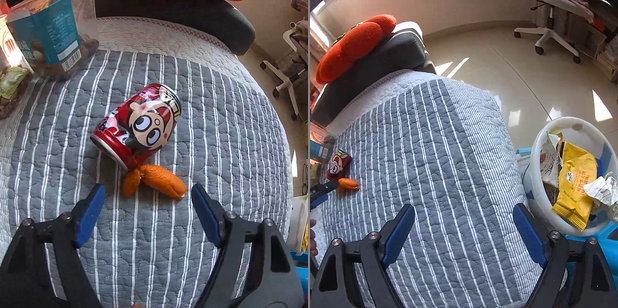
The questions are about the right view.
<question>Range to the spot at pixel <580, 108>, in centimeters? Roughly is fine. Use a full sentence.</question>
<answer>The range from the camera to the spot at pixel <580, 108> is 54 cm.</answer>
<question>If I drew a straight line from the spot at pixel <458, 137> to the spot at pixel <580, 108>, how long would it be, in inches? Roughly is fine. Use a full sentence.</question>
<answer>Taking depth into account, the spot at pixel <458, 137> and the spot at pixel <580, 108> are 27 in apart.</answer>
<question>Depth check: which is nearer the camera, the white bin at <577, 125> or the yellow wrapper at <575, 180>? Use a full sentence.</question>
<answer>Measured from the camera, the closer of the white bin at <577, 125> and the yellow wrapper at <575, 180> is the yellow wrapper.</answer>
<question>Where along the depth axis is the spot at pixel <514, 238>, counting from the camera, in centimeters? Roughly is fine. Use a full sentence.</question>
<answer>In this image, the depth of the spot at pixel <514, 238> is roughly 17 cm.</answer>
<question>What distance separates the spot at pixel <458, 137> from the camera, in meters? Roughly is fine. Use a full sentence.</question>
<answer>The z-distance from the camera to the spot at pixel <458, 137> is 0.25 m.</answer>
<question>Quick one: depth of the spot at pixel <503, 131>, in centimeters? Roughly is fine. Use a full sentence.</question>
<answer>The range from the camera to the spot at pixel <503, 131> is 27 cm.</answer>
